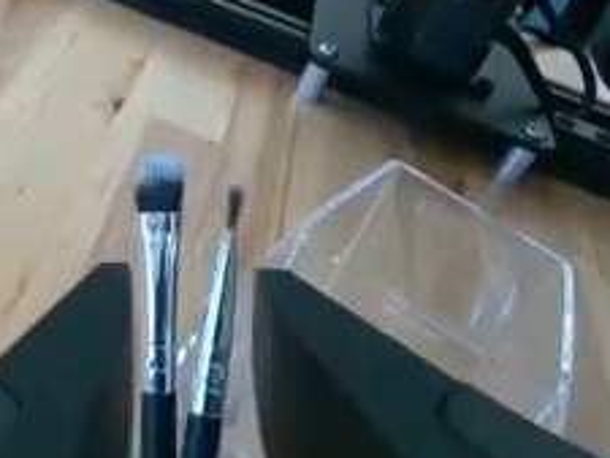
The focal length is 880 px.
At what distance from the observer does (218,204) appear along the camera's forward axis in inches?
13.47

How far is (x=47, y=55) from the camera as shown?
372 millimetres

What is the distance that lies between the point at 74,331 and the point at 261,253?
250 millimetres

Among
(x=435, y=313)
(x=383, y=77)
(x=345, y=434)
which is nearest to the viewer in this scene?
(x=345, y=434)

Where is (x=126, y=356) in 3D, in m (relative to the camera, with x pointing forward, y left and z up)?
(0.080, 0.016, -0.012)

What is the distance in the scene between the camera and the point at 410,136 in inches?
17.73

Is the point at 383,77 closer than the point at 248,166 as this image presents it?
No

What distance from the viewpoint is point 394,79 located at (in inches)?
17.33

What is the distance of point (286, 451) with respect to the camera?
9.3 centimetres

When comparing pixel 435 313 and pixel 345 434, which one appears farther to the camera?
pixel 435 313

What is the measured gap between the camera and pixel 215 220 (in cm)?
33.4

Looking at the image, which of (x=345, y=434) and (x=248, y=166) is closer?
(x=345, y=434)

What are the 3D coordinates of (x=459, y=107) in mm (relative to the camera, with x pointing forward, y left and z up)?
(444, -72, 60)

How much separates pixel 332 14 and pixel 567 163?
0.457ft

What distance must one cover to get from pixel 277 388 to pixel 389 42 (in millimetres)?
377

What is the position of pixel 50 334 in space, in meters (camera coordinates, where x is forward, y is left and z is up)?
(0.080, 0.024, -0.010)

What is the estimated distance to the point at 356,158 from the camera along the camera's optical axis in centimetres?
41.4

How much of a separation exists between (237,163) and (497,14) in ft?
0.51

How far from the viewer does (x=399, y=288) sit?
13.79 inches

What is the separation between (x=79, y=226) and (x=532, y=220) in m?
0.23

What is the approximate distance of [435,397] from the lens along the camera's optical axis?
77 mm

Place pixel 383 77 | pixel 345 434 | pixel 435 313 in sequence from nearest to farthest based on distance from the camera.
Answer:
pixel 345 434, pixel 435 313, pixel 383 77

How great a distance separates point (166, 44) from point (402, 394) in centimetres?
37.1
